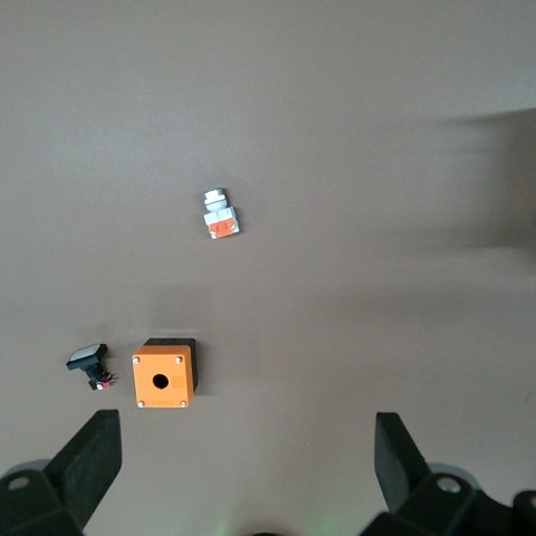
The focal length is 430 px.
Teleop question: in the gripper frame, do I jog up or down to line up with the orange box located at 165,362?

Down

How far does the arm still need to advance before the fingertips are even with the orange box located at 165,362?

40.3 cm

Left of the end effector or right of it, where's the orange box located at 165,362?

Left

